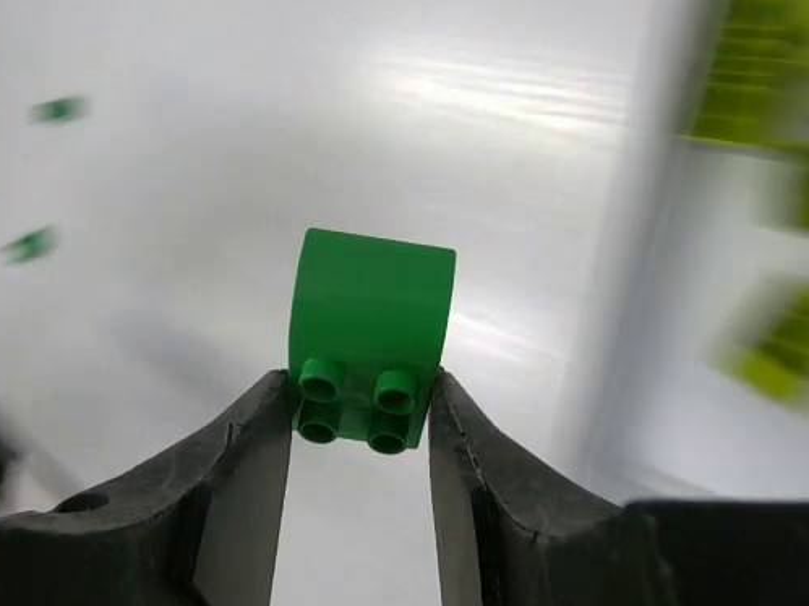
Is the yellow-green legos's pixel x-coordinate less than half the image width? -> no
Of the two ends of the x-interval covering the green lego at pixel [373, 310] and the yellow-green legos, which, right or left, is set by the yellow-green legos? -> right
